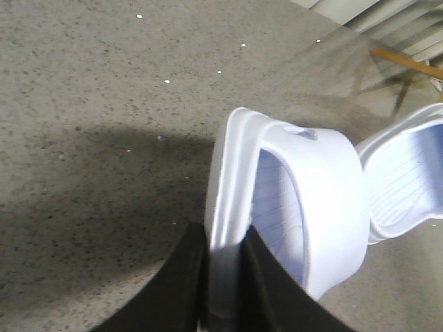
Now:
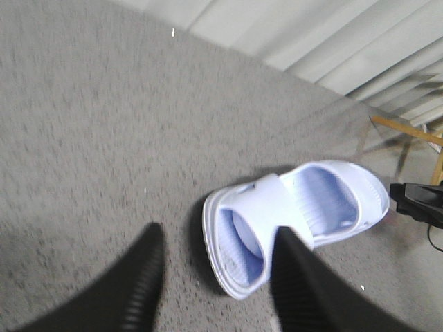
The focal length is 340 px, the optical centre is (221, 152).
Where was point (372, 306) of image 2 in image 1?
on the gripper
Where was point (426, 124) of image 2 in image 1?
[430, 60]
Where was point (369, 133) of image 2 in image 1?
[368, 71]
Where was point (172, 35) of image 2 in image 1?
out of view
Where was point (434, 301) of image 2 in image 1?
[428, 244]
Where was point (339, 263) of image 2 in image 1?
hidden
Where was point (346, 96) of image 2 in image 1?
[345, 26]
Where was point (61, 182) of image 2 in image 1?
out of view
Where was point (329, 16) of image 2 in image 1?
out of view
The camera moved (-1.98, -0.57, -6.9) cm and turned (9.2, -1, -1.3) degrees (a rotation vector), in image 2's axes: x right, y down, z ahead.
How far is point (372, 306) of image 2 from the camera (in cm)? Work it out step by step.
In image 1: it moves with the camera, so can't triangulate
Depth: about 7.2 cm
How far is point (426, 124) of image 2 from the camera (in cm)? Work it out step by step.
In image 1: (430, 60)
Lens distortion: small
Without the rotation = (430, 60) rotated by (-9.2, 1, 1.3) degrees = (434, 121)
Parallax in x = 434 - 426 = 8 px, too small to triangulate
Depth: about 148.4 cm
